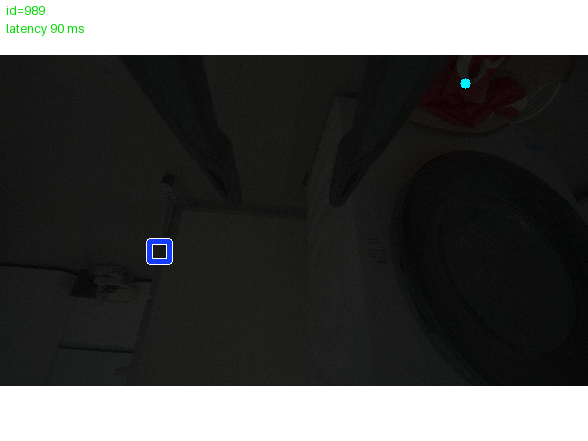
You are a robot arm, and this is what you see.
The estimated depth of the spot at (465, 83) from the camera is 39 cm.
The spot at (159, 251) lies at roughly 89 cm from the camera.
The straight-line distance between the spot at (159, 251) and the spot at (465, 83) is 105 cm.
